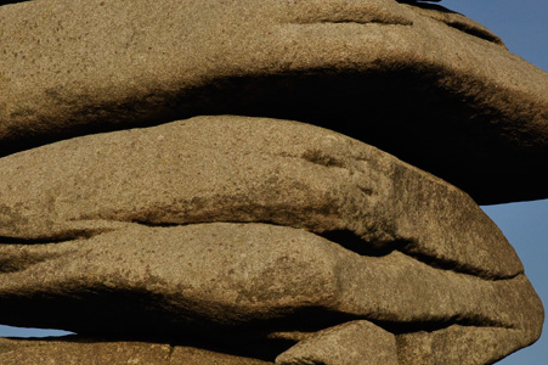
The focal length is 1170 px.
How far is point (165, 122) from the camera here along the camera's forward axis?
48.0ft

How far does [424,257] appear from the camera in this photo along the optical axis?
1488 cm

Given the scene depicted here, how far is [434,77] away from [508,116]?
151 centimetres

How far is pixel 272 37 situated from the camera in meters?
13.4

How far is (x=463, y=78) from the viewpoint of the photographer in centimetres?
1376

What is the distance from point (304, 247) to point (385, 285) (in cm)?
132

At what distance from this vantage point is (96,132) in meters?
15.1

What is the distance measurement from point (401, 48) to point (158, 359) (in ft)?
15.3

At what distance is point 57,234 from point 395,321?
13.7 ft

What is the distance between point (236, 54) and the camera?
13544 millimetres

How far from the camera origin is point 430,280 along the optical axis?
14.6 m

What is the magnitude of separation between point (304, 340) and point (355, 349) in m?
0.64

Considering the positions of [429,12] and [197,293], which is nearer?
[197,293]

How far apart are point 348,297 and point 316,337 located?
0.60 meters

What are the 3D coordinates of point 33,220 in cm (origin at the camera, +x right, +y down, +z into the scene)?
(-291, 47, 1439)

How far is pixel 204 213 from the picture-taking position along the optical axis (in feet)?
44.9

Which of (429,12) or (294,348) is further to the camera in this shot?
(429,12)

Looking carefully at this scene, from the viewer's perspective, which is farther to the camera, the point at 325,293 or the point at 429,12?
the point at 429,12

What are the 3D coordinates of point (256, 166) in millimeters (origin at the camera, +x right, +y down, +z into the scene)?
(-192, -187, 13533)

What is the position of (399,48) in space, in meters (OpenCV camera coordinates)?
(1.41, -1.51, 13.21)

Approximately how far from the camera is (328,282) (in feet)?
42.3
